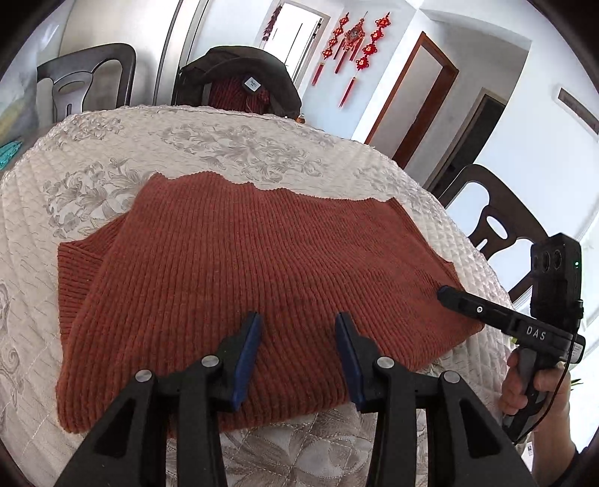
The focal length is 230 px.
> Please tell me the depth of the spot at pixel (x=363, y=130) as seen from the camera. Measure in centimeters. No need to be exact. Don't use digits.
Two hundred eight centimetres.
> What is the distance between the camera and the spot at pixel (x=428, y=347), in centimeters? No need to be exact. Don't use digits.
Fourteen centimetres.
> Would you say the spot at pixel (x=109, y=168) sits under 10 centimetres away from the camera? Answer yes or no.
No.
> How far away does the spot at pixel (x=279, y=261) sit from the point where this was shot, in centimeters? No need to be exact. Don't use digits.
Fifteen centimetres.
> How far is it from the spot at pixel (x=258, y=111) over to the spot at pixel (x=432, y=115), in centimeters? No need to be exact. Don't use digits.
Two hundred forty-six centimetres.
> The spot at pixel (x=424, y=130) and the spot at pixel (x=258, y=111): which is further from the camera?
The spot at pixel (x=424, y=130).
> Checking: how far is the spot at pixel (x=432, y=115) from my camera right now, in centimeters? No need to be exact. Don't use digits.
Two hundred ten centimetres.
